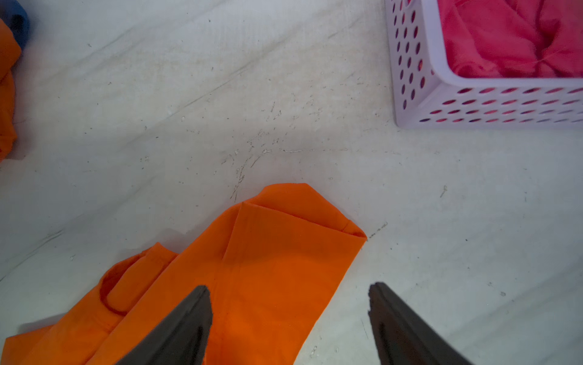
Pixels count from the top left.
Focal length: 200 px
What's the lateral misalignment of the white perforated basket at 440,99 relative to the jaws?
A) right by 4 in B) left by 4 in
A
Along the gripper's forward direction, how far do the fingertips have left to the white perforated basket at 440,99?
A) 4 in B) 2 in
A
on the wrist cam picture how far up or down is the white perforated basket at 440,99 from where the fingers aim
A) down by 3 in B) up by 3 in
B
